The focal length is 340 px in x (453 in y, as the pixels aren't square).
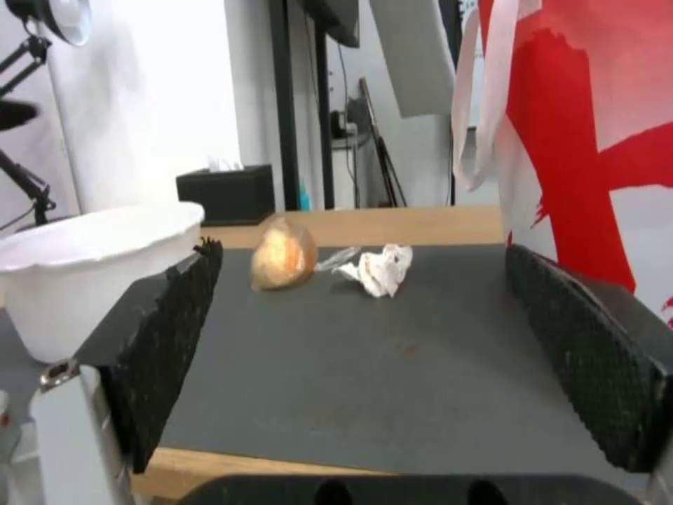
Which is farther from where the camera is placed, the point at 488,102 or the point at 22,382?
the point at 22,382

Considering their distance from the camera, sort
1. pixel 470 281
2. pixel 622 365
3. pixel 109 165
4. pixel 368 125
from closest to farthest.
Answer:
pixel 622 365 → pixel 470 281 → pixel 109 165 → pixel 368 125

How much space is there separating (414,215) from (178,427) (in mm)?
596

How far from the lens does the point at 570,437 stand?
240mm

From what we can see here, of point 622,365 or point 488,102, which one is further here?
point 488,102

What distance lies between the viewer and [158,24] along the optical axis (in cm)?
83.7

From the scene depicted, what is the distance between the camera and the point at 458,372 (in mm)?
309

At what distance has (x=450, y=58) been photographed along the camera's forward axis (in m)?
1.586

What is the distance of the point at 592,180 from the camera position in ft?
0.705

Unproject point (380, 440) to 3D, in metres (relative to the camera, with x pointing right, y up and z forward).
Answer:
(0.032, -0.106, 0.253)

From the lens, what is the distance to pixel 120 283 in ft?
1.125

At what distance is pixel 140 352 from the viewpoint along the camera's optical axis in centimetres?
7.5

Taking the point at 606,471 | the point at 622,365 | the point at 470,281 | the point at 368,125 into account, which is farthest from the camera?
the point at 368,125

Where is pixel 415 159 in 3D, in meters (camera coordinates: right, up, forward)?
(0.687, 0.602, 3.022)

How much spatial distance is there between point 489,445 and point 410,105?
76.88 inches

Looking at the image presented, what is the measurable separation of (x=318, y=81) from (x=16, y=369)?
1.280 metres

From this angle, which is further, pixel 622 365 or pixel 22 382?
pixel 22 382

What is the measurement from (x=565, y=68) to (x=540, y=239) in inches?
3.80

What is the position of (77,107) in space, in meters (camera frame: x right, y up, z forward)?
(-0.727, 0.298, 0.943)

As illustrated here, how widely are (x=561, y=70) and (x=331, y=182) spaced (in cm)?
143.8

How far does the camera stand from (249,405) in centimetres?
29.9

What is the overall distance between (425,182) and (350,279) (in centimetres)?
274.4

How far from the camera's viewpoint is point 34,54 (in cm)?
77.6
